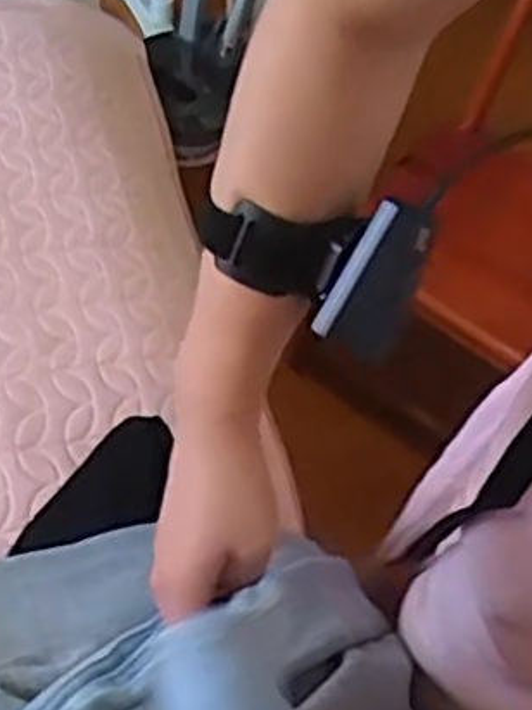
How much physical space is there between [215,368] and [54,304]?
1.453 feet

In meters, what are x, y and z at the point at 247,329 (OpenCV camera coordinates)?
(-0.009, -0.012, 0.456)

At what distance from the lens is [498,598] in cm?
63.7

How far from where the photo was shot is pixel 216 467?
0.468 m

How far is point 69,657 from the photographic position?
58.2 centimetres

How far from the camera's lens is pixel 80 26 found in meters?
1.056

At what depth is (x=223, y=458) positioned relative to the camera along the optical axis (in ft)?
1.535

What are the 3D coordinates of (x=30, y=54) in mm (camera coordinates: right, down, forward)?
(-238, -304, 987)

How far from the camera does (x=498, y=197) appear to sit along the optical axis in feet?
3.976

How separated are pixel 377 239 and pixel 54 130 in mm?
597

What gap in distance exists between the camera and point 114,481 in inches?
30.38

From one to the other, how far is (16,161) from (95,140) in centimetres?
8.5

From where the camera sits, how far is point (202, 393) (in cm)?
46.5

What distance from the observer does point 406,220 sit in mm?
446

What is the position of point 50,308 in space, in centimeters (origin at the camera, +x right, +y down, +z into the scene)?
(-18.6, -4.1, 86.7)
